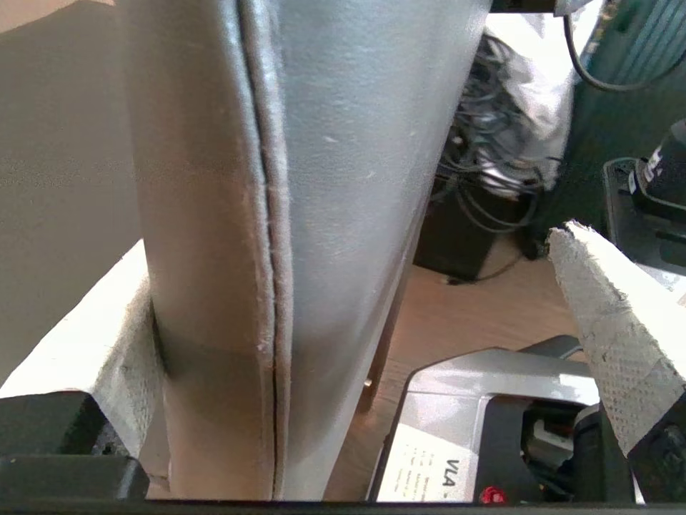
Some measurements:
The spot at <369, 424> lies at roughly 80.9 centimetres from the camera.
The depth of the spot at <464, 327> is 101.5 centimetres.
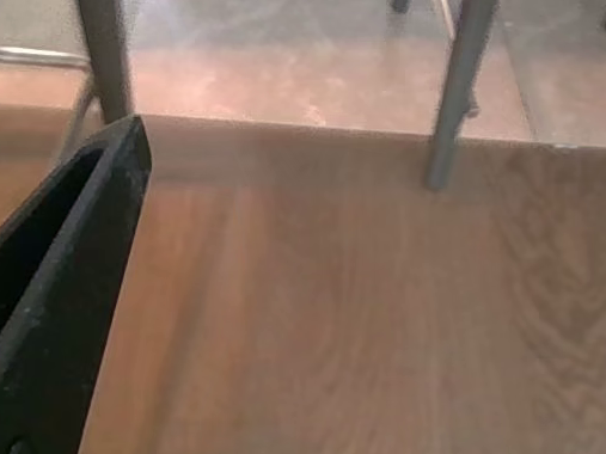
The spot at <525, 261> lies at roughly 93.5 centimetres from the camera.
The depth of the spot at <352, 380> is 82.2 centimetres.
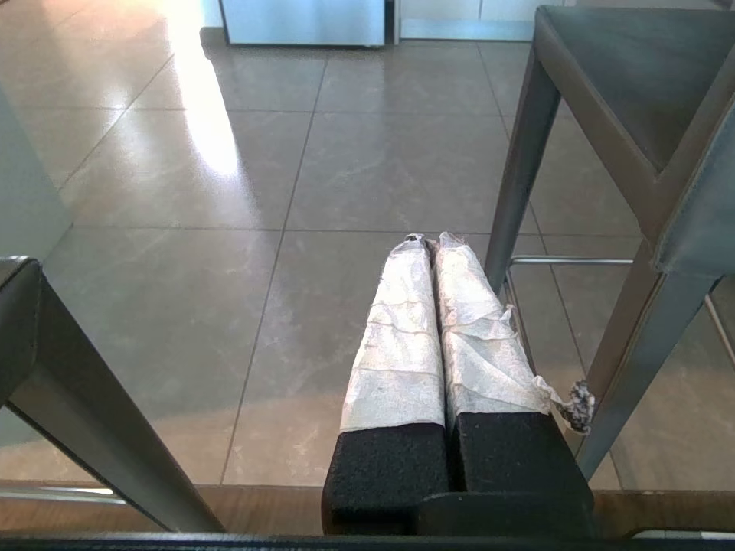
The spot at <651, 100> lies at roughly 37.7 centimetres from the camera.
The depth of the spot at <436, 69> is 178.6 centimetres.
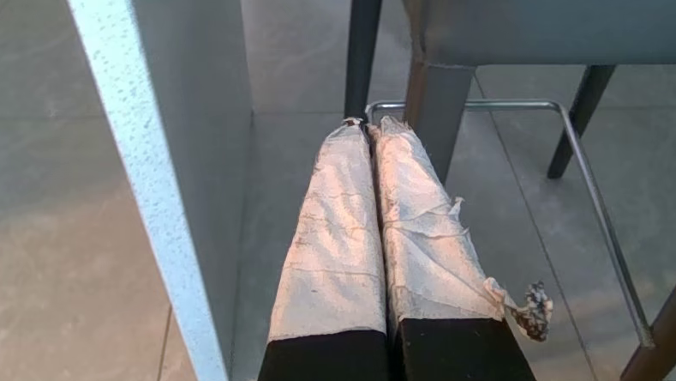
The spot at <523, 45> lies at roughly 35.6 centimetres from the camera.
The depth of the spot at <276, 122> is 112.2 centimetres.
